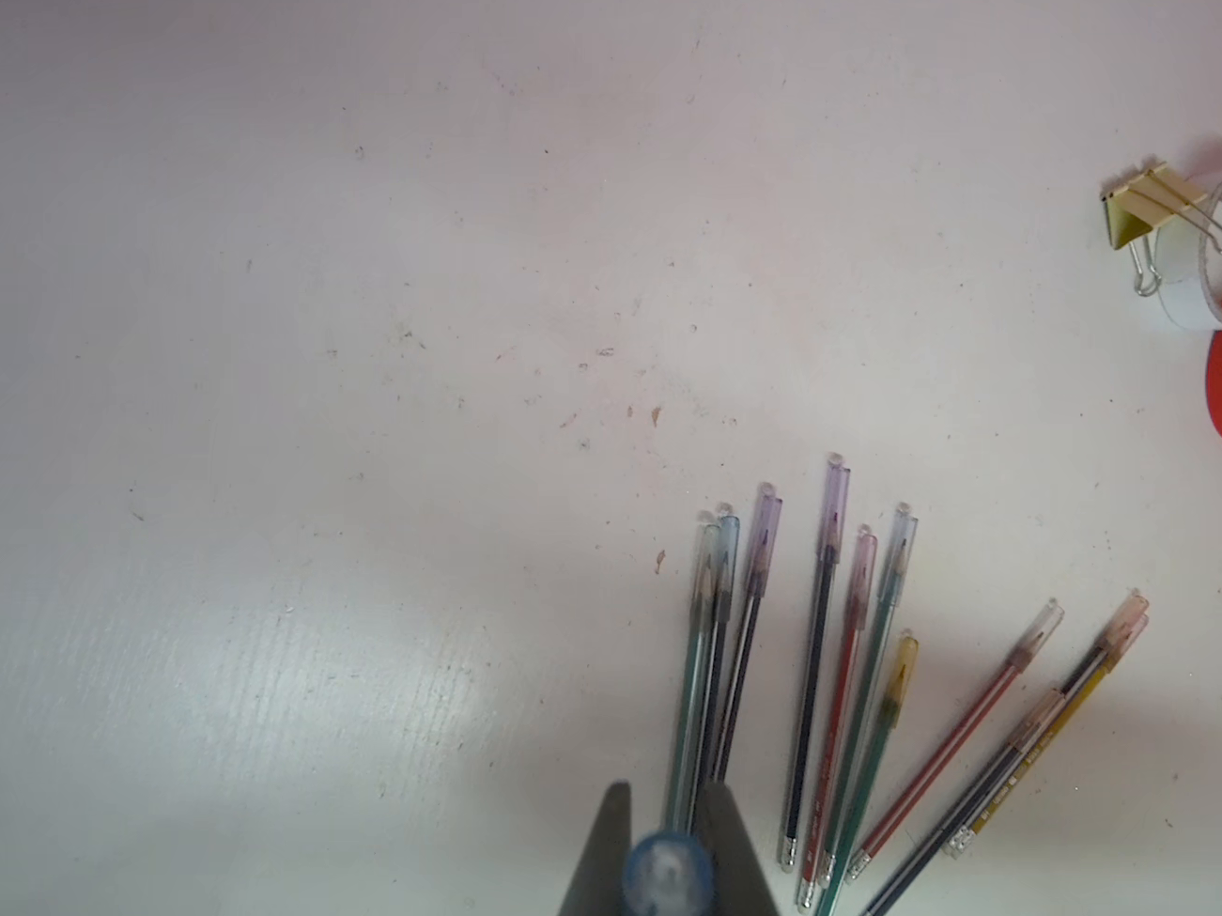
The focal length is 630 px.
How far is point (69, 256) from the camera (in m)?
0.206
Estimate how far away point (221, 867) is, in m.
0.244
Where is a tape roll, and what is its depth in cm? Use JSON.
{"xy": [1207, 286], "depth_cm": 38.3}
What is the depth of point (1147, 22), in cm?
37.2
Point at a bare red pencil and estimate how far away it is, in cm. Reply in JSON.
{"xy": [1050, 614], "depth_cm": 40.2}
